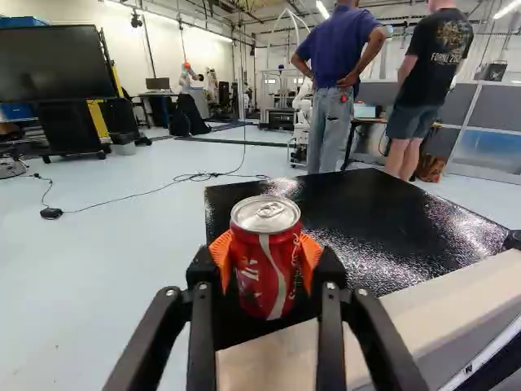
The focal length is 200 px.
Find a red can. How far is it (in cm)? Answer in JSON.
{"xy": [267, 258], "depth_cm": 15.7}
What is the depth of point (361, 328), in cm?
11.2
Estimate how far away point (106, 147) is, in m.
3.483
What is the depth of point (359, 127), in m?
3.215
